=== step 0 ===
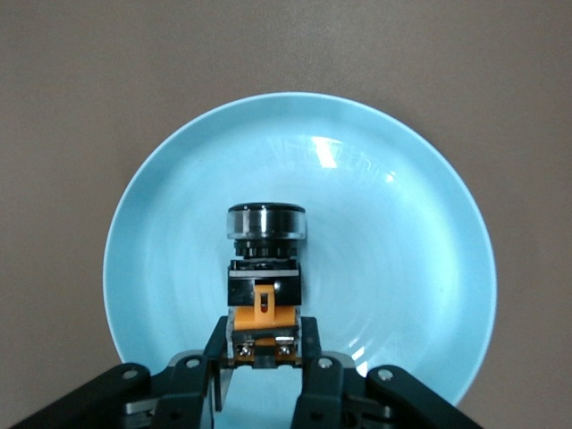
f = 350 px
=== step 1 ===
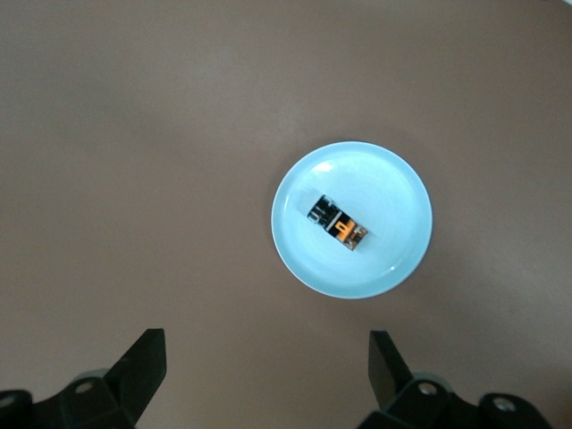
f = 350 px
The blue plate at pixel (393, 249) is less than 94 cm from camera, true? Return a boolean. True
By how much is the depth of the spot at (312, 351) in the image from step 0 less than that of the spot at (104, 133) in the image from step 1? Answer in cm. 32.4 cm
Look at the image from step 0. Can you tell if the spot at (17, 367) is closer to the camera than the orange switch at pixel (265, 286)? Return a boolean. False
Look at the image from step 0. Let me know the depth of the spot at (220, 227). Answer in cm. 17.8 cm
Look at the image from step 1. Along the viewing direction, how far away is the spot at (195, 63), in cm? 42.6 cm
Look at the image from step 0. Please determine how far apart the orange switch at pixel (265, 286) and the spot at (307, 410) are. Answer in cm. 6.1 cm
